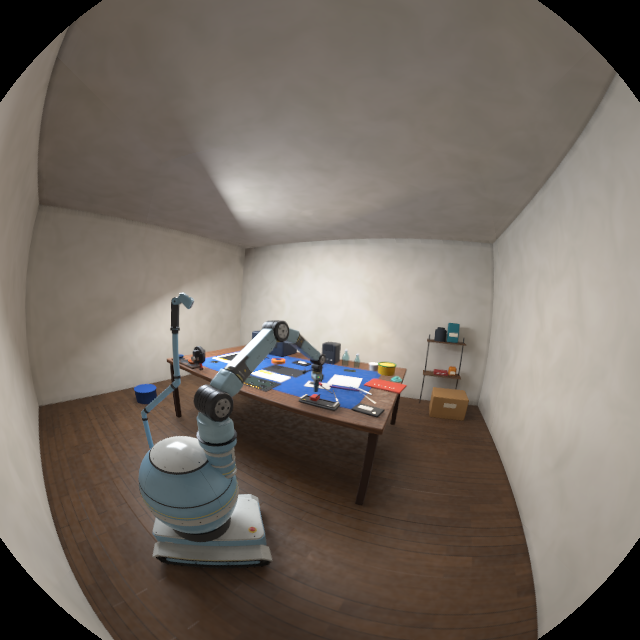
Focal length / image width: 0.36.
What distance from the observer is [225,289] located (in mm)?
4547

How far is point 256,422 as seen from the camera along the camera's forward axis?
8.291ft

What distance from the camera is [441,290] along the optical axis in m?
3.260

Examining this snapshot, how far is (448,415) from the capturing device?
104.81 inches

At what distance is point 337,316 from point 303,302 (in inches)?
28.44

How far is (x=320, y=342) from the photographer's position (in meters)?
4.196

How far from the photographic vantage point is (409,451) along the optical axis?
2.025 meters

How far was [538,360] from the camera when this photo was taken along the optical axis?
1351 mm

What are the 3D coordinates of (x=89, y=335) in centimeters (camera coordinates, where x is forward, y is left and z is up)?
(210.6, 320.6, -21.6)

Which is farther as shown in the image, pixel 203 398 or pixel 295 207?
pixel 295 207

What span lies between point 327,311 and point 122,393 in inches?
145.59

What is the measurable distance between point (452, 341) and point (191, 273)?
4463 mm

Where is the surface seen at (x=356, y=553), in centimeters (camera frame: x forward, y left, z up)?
(88.1, -21.8, -139.7)

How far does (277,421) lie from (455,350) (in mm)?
2791

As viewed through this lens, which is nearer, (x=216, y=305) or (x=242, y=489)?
(x=242, y=489)

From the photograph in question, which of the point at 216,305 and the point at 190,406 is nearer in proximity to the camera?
the point at 190,406

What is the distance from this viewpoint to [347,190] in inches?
81.71

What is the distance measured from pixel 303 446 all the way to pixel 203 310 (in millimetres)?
3194

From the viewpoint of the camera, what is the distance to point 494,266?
9.238ft

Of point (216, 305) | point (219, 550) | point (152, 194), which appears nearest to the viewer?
point (219, 550)

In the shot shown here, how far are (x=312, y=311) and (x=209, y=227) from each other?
2341mm

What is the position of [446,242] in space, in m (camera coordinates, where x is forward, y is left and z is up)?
(3.173, -1.999, 1.224)

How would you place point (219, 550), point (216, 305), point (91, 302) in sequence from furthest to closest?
point (216, 305) > point (91, 302) > point (219, 550)
